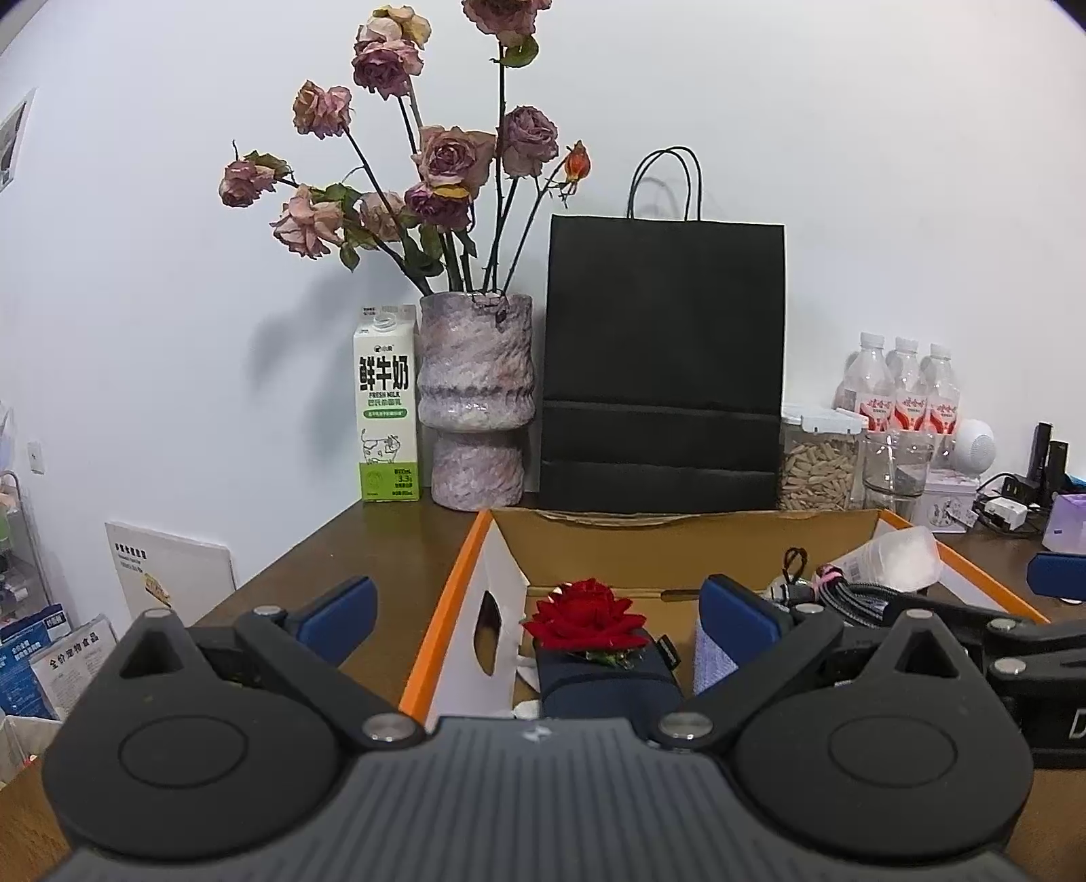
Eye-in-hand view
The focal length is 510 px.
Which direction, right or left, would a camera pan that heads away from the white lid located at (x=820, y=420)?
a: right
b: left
b
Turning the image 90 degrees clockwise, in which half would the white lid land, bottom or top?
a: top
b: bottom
b
